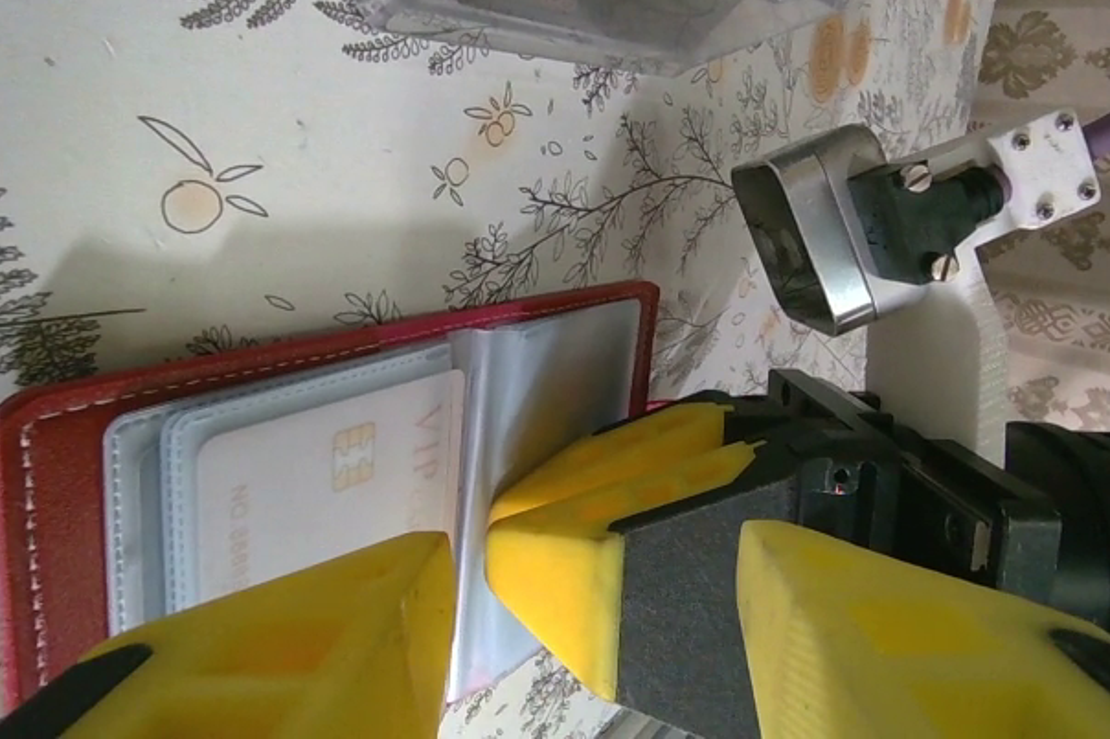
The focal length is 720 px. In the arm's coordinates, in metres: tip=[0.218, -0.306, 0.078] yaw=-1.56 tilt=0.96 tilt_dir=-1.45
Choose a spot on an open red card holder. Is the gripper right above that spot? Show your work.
Open red card holder: at (63, 484)
Where the gripper would land: (339, 439)
Gap right in the picture ≈ -0.038 m
Gap up in the picture ≈ 0.011 m (measured parallel to the ground, though from here the point appears below the landing spot)
Picture right, in the arm's axes = (cos(yaw), sin(yaw)) = (cos(-1.56), sin(-1.56)) = (0.011, -1.000)
Picture up, in the arm's axes = (-sin(yaw), cos(yaw)) = (1.000, 0.011)
Move = gap right · picture right + gap up · picture up = -0.038 · (0.011, -1.000) + 0.011 · (1.000, 0.011) = (0.011, 0.038) m
New position = tip + move = (0.218, -0.306) + (0.011, 0.038) = (0.229, -0.268) m
Length of the move = √(0.011² + 0.038²) = 0.040 m
Lined up (within 0.02 m)? 0.040 ≥ 0.02, so no
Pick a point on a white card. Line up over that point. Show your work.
White card: at (329, 471)
Where the gripper would land: (339, 439)
Gap right in the picture ≈ -0.003 m
Gap up in the picture ≈ -0.005 m
Picture right, in the arm's axes = (cos(yaw), sin(yaw)) = (cos(-1.56), sin(-1.56)) = (0.011, -1.000)
Picture up, in the arm's axes = (-sin(yaw), cos(yaw)) = (1.000, 0.011)
Move = gap right · picture right + gap up · picture up = -0.003 · (0.011, -1.000) + (-0.005) · (1.000, 0.011) = (-0.005, 0.003) m
New position = tip + move = (0.218, -0.306) + (-0.005, 0.003) = (0.213, -0.303) m
Length of the move = √((-0.005)² + 0.003²) = 0.006 m
Already lined up (within 0.02 m)? 0.006 < 0.02, so yes
